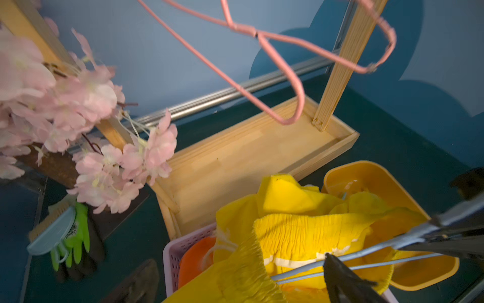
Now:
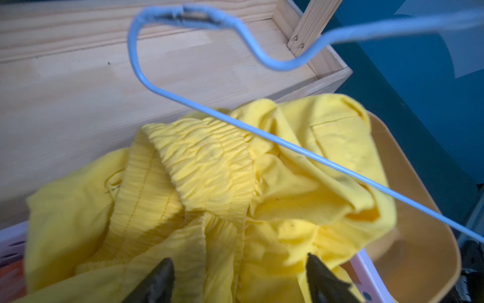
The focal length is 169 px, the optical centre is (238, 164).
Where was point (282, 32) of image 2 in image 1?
[308, 115]
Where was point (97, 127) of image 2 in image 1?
[216, 189]
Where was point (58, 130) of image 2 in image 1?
[202, 192]
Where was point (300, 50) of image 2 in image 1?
[320, 126]
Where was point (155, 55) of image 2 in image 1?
[236, 149]
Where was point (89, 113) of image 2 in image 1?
[212, 183]
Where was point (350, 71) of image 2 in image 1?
[357, 134]
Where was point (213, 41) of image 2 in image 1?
[264, 134]
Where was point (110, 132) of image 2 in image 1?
[221, 190]
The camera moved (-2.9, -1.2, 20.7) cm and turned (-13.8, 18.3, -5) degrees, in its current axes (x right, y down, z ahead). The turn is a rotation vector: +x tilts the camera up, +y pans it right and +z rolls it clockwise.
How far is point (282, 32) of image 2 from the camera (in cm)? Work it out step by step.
In image 1: (308, 115)
Lens distortion: small, but non-square pixels can throw off triangulation
Depth by eye ≈ 38.3 cm
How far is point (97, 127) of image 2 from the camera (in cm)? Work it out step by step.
In image 1: (216, 189)
Lens distortion: small
Without the rotation = (216, 189) rotated by (13.8, -18.3, 5) degrees = (156, 143)
Parallax in x = 156 − 97 = 59 px
Pixels from centre = 156 − 238 = -82 px
Depth = (focal length × move right − pixels from centre × move ahead) ÷ parallax = (169 × (-2.9) − (-82) × 20.7) ÷ 59 = (-490.1 − (-1697.4)) ÷ 59 = 1207.3 ÷ 59 = 20.5 cm
